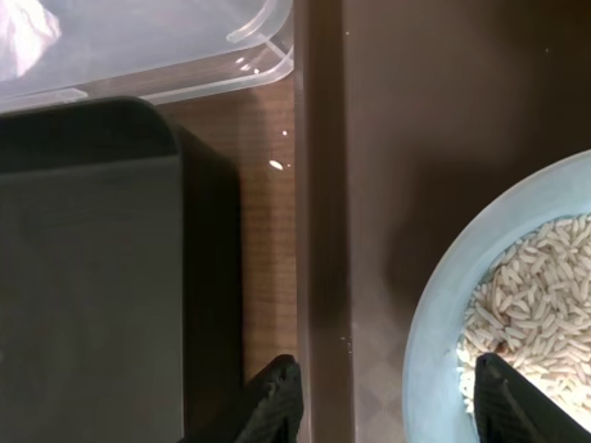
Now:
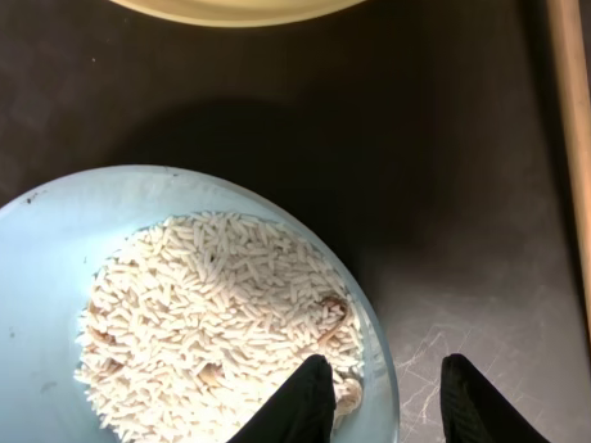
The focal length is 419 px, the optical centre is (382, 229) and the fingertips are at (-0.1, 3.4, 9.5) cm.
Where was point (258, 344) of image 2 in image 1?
out of view
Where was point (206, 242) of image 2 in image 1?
out of view
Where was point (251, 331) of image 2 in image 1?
out of view
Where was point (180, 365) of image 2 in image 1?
[585, 369]
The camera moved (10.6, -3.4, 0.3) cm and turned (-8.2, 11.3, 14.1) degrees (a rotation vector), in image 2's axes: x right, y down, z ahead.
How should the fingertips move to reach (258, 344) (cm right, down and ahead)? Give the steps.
In image 1: out of view, so can't triangulate
Depth by eye ≈ 13.3 cm
Right of the camera = (x − centre x) × depth ÷ focal length = (258 − 382) × 13.3 ÷ 419 = -3.9 cm
Down from the camera = (y − centre y) × depth ÷ focal length = (344 − 229) × 13.3 ÷ 419 = 3.7 cm
Offset = (right, down, depth) − fingertips = (-3.9, 3.7, 13.3) − (-0.1, 3.4, 9.5) = (-3.8, 0.3, 3.8) cm
Between the fingers? no
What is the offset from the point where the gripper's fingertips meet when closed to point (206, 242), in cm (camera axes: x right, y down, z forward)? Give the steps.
In image 1: out of view, so can't triangulate
Depth by eye ≈ 13.4 cm
Right of the camera = (x − centre x) × depth ÷ focal length = (206 − 382) × 13.4 ÷ 419 = -5.6 cm
Down from the camera = (y − centre y) × depth ÷ focal length = (242 − 229) × 13.4 ÷ 419 = 0.4 cm
Offset = (right, down, depth) − fingertips = (-5.6, 0.4, 13.4) − (-0.1, 3.4, 9.5) = (-5.5, -3.0, 3.9) cm
Between the fingers? no
